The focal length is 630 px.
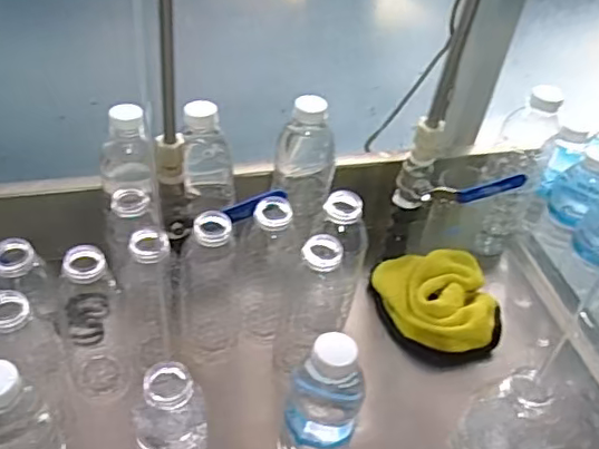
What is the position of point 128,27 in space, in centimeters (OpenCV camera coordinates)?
(-18.0, -20.8, 65.2)

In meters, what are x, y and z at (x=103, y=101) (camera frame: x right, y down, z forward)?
(-0.222, -0.139, 0.696)

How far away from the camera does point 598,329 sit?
721mm

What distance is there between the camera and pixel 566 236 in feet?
2.521

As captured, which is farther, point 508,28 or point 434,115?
point 508,28

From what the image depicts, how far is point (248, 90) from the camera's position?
749mm

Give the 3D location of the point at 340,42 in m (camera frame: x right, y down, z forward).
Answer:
(0.047, -0.212, 0.745)

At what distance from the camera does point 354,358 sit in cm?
44.4

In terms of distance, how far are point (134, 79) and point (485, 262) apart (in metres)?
0.480

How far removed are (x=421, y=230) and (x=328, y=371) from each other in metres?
0.352

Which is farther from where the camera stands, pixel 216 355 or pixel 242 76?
pixel 242 76

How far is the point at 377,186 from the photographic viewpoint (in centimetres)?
77.7

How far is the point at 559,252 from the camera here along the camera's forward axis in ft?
2.543

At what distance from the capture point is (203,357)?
0.646 meters

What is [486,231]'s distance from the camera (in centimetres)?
78.5

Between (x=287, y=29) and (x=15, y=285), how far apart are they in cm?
42.4

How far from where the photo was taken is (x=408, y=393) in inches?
30.55

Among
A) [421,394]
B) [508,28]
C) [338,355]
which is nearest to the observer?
[338,355]

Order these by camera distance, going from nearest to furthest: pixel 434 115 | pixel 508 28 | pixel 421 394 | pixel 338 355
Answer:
pixel 338 355, pixel 434 115, pixel 508 28, pixel 421 394

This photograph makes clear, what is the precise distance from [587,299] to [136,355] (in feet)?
1.632

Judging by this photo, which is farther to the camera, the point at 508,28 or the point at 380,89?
the point at 380,89

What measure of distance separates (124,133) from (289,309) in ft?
0.780

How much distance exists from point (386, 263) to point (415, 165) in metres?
0.126
